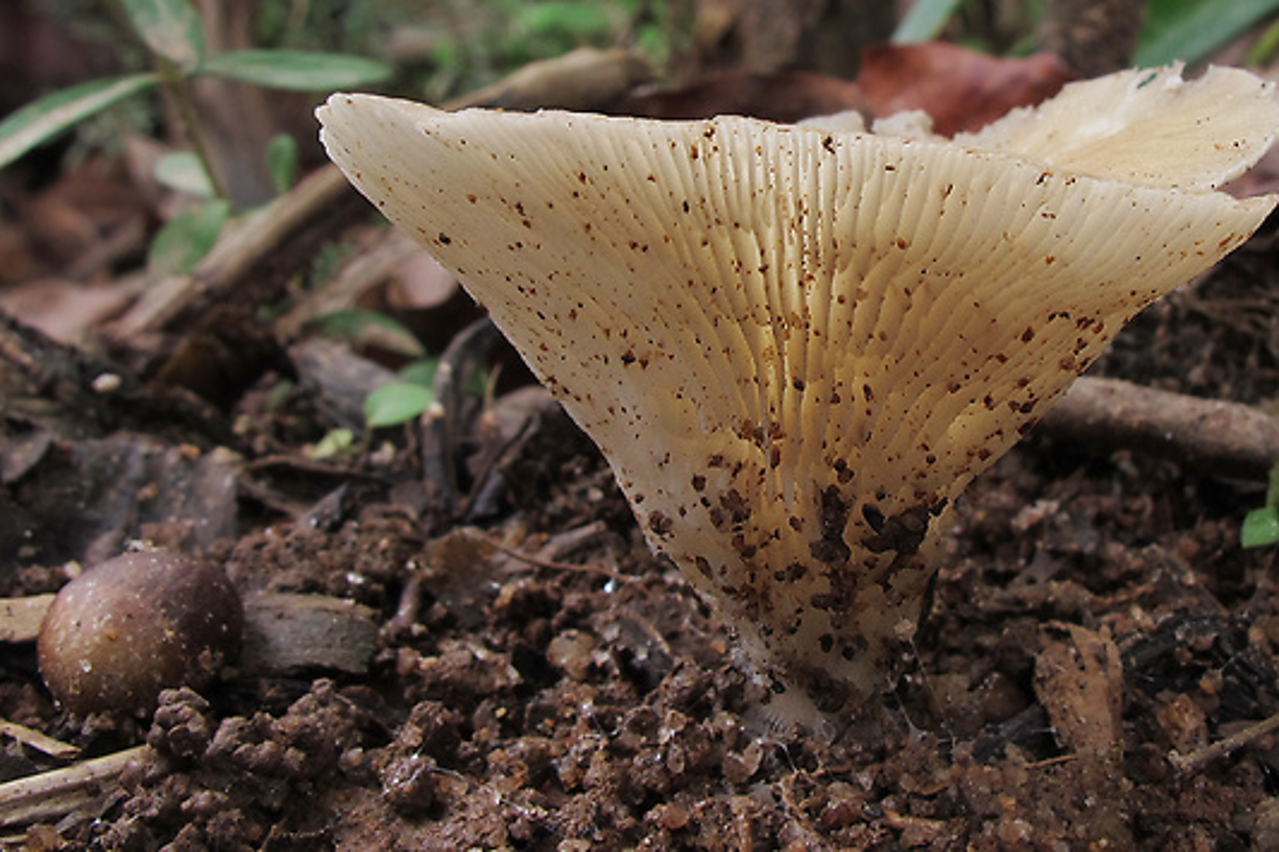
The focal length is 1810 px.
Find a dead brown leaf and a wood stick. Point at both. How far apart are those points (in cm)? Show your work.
Dead brown leaf: at (956, 82), depth ≈ 25.1 cm
Wood stick: at (1174, 426), depth ≈ 20.9 cm
Offset in the image plane ≈ 4.7 cm
Depth offset = 25.1 - 20.9 = 4.2 cm
Distance = √(offset in the image plane² + depth offset²) = √(4.7² + 4.2²) = 6.3 cm
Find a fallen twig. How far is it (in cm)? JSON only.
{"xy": [325, 190], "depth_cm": 25.1}
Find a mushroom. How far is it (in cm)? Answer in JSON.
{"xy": [814, 315], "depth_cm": 17.3}
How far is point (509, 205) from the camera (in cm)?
16.8
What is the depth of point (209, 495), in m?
0.217
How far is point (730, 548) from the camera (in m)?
0.184
